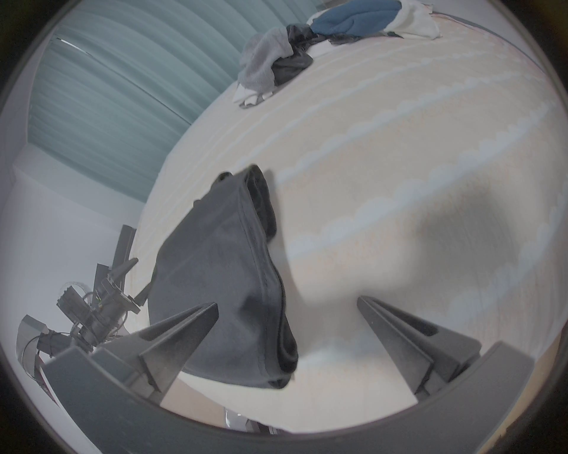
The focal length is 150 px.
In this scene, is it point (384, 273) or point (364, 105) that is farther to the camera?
point (364, 105)

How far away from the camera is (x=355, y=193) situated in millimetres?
102

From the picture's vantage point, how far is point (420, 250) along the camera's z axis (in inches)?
2.67

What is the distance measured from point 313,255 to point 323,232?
1.8cm

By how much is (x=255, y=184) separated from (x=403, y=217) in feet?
0.38

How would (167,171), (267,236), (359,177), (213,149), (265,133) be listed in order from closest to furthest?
1. (359,177)
2. (267,236)
3. (265,133)
4. (213,149)
5. (167,171)

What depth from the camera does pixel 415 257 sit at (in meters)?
0.07

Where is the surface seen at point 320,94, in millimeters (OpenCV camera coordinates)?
(50, -183, 167)

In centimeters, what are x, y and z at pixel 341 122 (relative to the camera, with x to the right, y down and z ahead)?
(5.8, -10.6, 13.1)

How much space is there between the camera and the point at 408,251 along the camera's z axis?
7.1cm

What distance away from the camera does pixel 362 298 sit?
0.243 ft

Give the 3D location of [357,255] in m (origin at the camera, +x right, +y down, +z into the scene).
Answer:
(0.045, 0.017, 0.088)

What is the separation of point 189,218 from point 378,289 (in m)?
0.20

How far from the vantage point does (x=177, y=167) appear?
51.7cm

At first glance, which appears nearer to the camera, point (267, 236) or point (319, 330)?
point (319, 330)

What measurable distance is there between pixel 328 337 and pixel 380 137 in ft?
0.50

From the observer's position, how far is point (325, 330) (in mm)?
81

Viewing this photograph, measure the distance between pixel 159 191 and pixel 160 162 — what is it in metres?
1.37

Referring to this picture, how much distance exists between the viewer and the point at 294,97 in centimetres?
20.0

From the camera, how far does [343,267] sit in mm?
90

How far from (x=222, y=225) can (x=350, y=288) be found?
4.38 inches

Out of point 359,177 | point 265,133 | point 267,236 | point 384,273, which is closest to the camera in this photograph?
point 384,273

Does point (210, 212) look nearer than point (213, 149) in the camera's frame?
Yes
